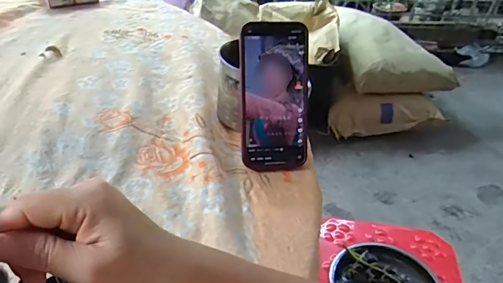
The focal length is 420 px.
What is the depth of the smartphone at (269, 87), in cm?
46.5
